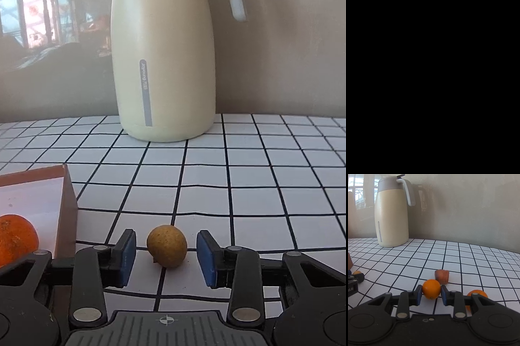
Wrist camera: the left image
How wide does the longan at <167, 246> measure, in inches?
Answer: 1.0 inches.
Would you say the longan at <167, 246> or the thermos jug at <163, 40> is farther from the camera?
(A) the longan
(B) the thermos jug
Answer: B
